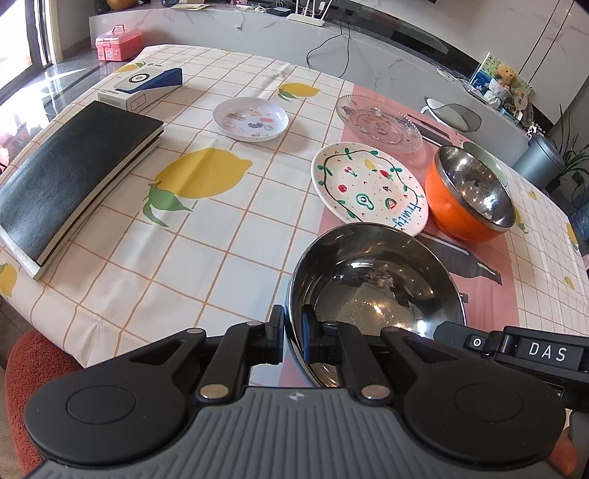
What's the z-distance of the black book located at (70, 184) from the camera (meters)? 0.194
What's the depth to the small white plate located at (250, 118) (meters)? 0.325
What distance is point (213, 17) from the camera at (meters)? 1.080
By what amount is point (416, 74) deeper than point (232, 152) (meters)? 0.837
